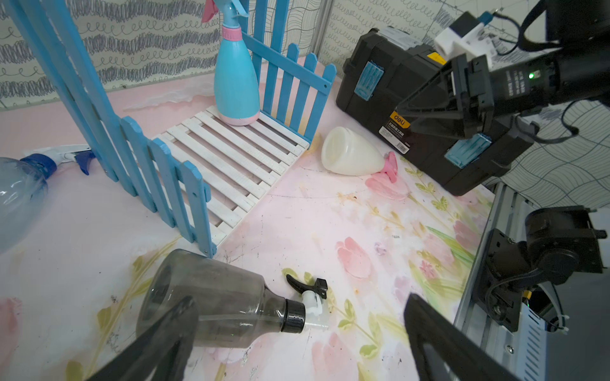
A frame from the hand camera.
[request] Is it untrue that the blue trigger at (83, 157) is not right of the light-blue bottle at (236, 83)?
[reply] no
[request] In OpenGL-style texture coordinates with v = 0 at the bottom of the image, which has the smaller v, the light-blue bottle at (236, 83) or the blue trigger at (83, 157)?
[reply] the blue trigger
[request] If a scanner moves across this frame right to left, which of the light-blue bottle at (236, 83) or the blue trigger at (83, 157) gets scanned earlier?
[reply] the light-blue bottle
